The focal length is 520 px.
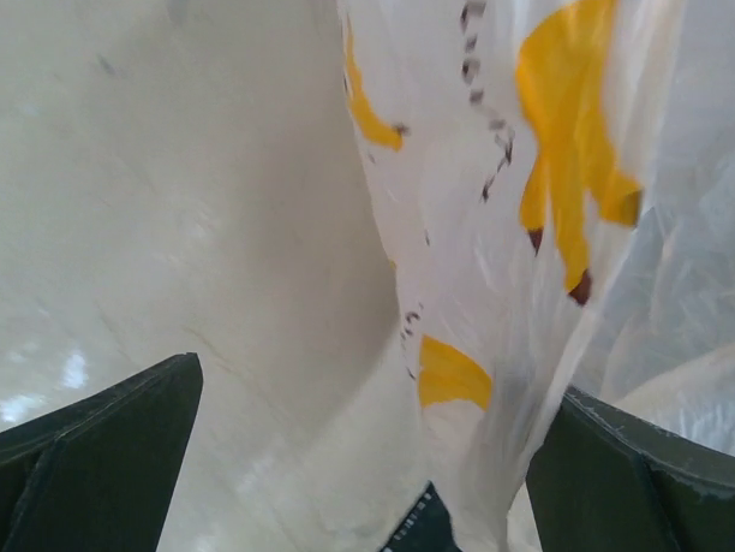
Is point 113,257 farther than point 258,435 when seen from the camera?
No

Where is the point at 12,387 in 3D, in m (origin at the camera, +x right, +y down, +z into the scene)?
(-0.211, 0.066, 0.307)

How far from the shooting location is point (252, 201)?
1.183 ft

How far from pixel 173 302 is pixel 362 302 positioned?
0.132 m

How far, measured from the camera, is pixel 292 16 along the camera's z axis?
14.70 inches

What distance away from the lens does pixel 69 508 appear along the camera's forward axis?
0.085m

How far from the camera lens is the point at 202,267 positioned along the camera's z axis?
0.347 metres

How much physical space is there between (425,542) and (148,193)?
32.7 cm

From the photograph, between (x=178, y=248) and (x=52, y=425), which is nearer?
(x=52, y=425)

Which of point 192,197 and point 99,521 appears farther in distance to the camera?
point 192,197

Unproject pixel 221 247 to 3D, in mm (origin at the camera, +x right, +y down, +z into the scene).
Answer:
(-99, -20, 352)

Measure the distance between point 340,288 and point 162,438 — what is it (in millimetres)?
263

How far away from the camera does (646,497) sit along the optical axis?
0.072 metres

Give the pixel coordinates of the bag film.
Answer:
(535, 229)

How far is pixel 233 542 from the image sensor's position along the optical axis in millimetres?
350

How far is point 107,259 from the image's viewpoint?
327 mm

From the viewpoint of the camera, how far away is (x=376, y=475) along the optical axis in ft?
1.274

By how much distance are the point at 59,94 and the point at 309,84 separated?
16.0 cm
